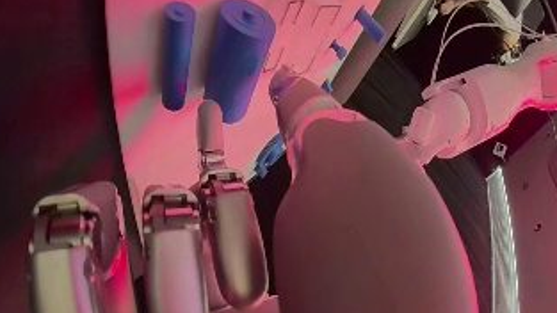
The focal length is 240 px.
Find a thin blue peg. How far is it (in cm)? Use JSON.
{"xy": [177, 54], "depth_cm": 10.6}
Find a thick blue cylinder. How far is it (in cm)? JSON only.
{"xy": [237, 56], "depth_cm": 12.3}
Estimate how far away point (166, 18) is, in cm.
9.5
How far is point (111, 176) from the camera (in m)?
0.146
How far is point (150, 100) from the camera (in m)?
0.128
